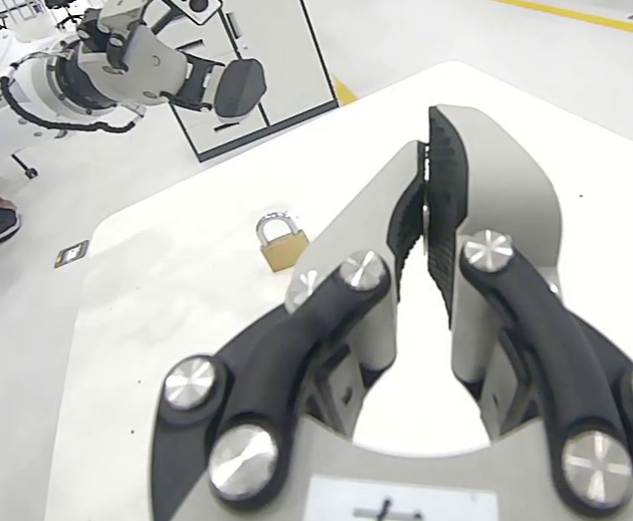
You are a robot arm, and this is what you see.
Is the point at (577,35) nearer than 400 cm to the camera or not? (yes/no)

yes

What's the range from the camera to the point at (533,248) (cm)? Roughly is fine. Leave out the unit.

9

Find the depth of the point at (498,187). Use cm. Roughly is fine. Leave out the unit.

9

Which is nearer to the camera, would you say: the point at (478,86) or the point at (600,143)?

point at (600,143)

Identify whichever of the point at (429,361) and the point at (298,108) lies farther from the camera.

point at (298,108)

